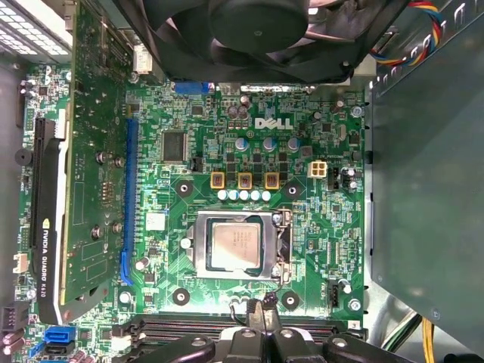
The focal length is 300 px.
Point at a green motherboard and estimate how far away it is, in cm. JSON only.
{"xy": [240, 158], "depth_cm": 20.9}
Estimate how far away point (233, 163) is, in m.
0.21
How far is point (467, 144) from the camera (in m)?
0.12
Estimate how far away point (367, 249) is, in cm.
21.2
